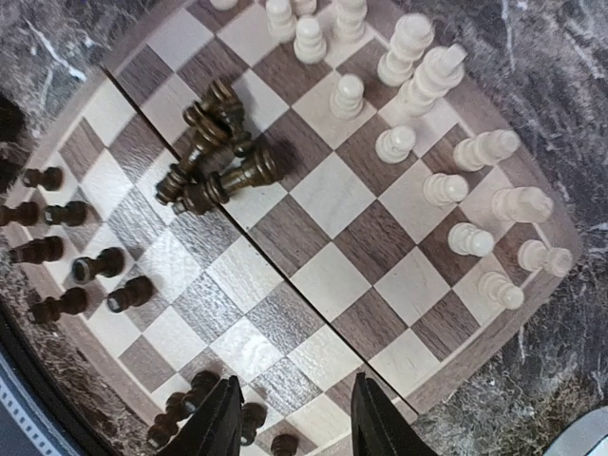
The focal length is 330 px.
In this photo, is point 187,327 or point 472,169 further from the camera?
point 187,327

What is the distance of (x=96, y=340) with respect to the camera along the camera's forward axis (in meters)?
0.174

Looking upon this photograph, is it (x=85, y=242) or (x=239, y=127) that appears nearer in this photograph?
(x=239, y=127)

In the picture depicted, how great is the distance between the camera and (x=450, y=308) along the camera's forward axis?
15.3 cm

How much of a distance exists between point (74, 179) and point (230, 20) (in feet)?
0.427

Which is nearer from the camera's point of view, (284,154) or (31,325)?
(284,154)

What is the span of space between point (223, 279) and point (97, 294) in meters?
0.086

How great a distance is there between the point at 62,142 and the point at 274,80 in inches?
5.45

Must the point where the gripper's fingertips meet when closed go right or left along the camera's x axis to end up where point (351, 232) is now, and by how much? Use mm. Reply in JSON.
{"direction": "right", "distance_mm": 26}

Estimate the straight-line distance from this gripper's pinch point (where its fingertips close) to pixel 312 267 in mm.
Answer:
72

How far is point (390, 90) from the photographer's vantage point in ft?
0.486

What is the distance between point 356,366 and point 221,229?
10.0cm

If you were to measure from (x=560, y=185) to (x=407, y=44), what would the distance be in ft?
0.498

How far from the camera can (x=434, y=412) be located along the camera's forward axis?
0.185 metres

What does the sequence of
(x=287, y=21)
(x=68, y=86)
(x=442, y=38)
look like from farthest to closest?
1. (x=68, y=86)
2. (x=442, y=38)
3. (x=287, y=21)

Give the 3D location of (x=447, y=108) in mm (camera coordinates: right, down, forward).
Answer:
(78, -61, 146)

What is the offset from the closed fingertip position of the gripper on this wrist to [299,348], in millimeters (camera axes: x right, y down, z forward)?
(2, 10, 68)

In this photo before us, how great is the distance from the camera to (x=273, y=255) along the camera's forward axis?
158mm

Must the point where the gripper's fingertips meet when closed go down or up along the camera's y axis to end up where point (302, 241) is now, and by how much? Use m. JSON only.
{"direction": "up", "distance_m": 0.046}

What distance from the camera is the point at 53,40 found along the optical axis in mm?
187

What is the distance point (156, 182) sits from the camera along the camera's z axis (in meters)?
0.161

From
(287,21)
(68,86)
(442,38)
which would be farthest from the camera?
(68,86)

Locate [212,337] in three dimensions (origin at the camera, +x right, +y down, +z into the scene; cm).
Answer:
(-4.5, 5.9, 16.6)

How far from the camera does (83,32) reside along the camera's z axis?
0.605 feet

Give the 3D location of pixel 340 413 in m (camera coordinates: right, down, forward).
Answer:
(0.026, 0.105, 0.163)

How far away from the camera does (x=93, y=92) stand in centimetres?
16.0

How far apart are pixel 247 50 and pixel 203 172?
0.223ft
